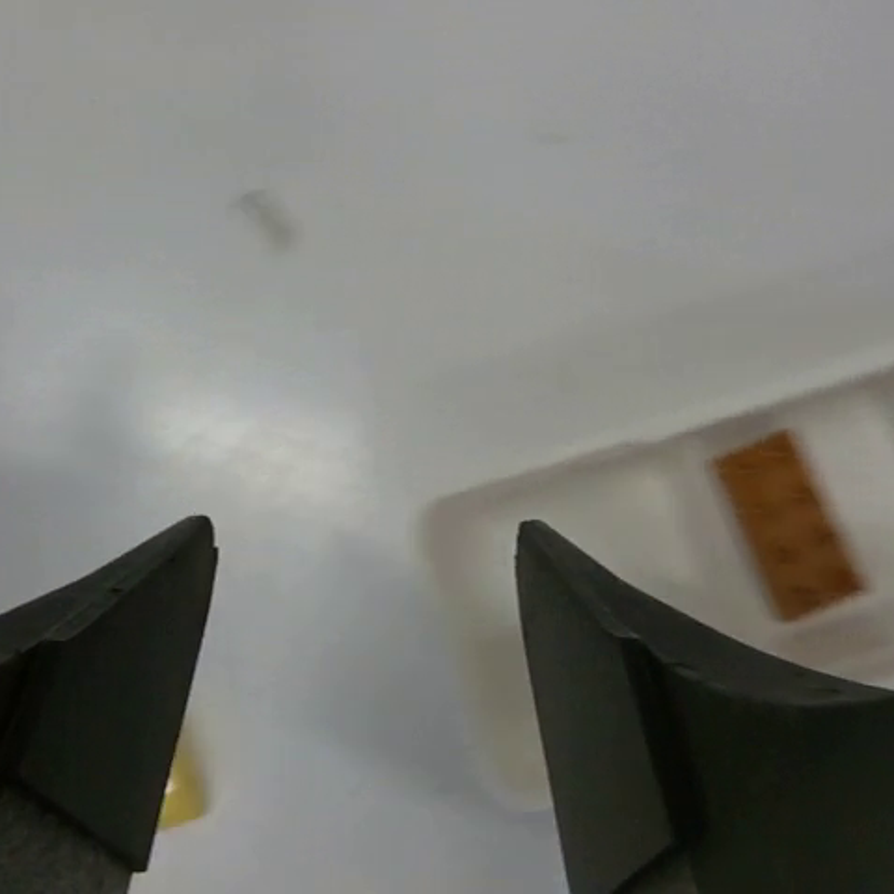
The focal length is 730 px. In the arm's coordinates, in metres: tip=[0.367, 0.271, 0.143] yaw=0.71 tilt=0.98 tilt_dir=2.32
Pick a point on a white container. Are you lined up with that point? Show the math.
White container: pixel (881, 436)
Going straight down, the gripper lands at: (399, 530)
Gap right in the picture ~ 0.181 m
Gap up in the picture ~ 0.036 m
Picture right, in the arm's axes = (cos(yaw), sin(yaw)) = (cos(0.71), sin(0.71)) = (0.758, 0.652)
Picture up, in the arm's axes = (-sin(yaw), cos(yaw)) = (-0.652, 0.758)
Move = gap right * picture right + gap up * picture up = 0.181 * (0.758, 0.652) + 0.036 * (-0.652, 0.758) = (0.114, 0.145) m
Goal = tip + move = (0.367, 0.271) + (0.114, 0.145) = (0.481, 0.416) m
Distance to move = sqrt(0.114**2 + 0.145**2) = 0.184 m
Lined up (within 0.02 m)? 0.184 >= 0.02, so no
